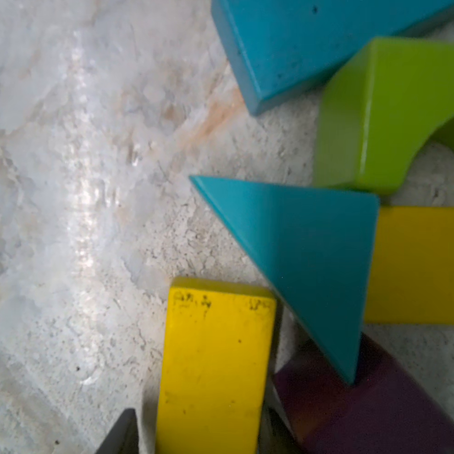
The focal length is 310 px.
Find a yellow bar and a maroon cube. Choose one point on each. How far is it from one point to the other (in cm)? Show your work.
Yellow bar: pixel (222, 317), depth ≈ 8.5 cm
Maroon cube: pixel (374, 431), depth ≈ 7.4 cm
Difference across the image ≈ 4.2 cm
Depth difference = 8.5 - 7.4 = 1.1 cm
Distance = √(difference across the image² + depth difference²) = √(4.2² + 1.1²) = 4.3 cm
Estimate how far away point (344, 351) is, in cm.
7.3
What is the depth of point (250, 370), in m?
0.087
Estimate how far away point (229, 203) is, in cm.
7.3
